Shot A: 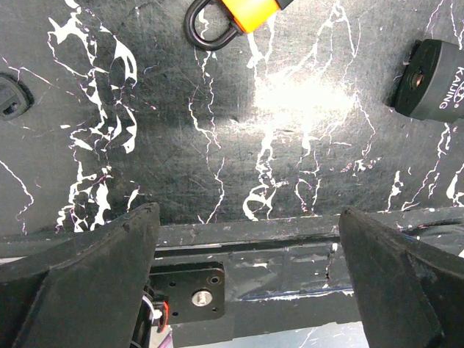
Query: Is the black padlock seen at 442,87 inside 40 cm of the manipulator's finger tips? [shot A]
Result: yes
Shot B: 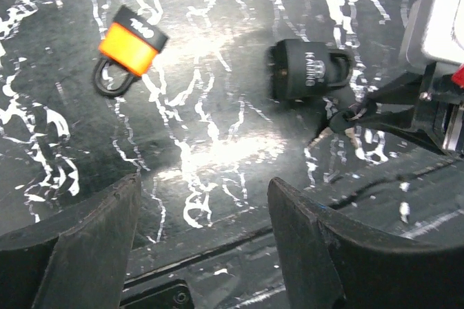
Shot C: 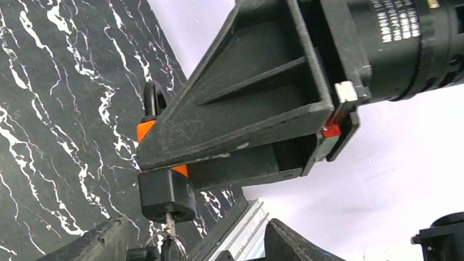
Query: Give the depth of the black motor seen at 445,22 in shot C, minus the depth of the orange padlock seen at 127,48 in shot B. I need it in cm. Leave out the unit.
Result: -9.0
